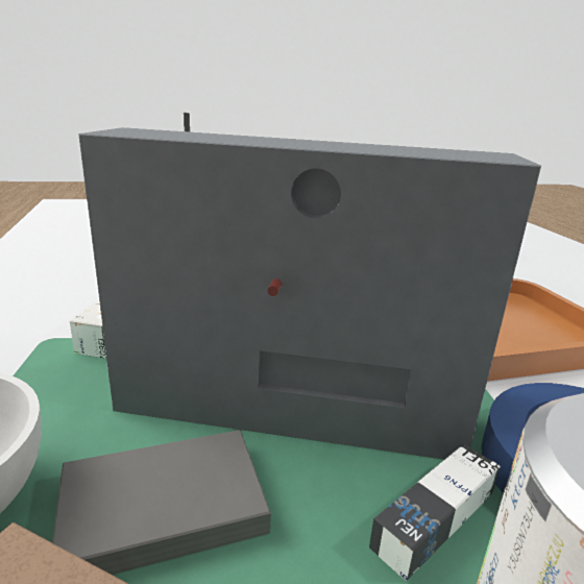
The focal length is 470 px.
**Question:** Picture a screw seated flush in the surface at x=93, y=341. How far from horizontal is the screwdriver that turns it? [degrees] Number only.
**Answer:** 0

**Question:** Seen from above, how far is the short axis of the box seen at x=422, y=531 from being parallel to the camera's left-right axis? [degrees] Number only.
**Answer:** 47

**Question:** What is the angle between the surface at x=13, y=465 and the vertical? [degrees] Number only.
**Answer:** 3

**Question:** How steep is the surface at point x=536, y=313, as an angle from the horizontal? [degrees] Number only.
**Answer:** 0

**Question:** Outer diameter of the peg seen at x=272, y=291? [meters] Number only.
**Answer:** 0.006

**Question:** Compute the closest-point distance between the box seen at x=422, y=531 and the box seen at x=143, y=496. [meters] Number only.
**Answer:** 0.046

